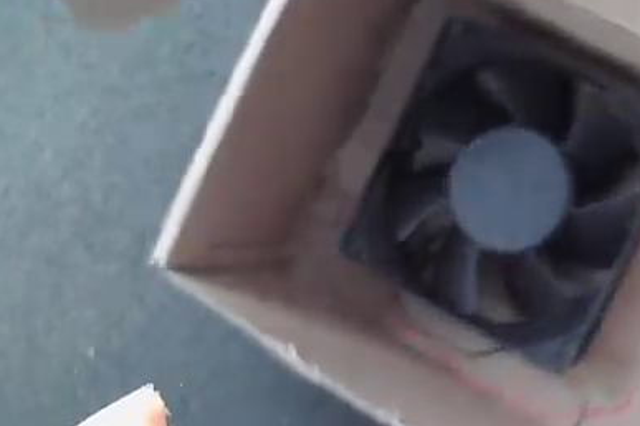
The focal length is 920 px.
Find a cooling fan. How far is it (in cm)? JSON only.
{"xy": [528, 167], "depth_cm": 29.9}
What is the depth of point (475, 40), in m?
0.30
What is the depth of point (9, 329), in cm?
40.1
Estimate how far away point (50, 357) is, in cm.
39.4
